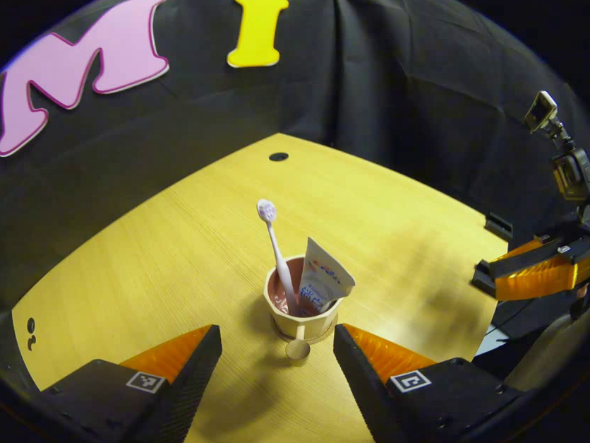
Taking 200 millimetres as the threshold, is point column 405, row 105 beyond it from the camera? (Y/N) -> Y
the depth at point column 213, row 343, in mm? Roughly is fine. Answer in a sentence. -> It's 116 millimetres away.
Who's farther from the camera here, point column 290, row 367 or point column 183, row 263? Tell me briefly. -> Point column 183, row 263, I'd say.
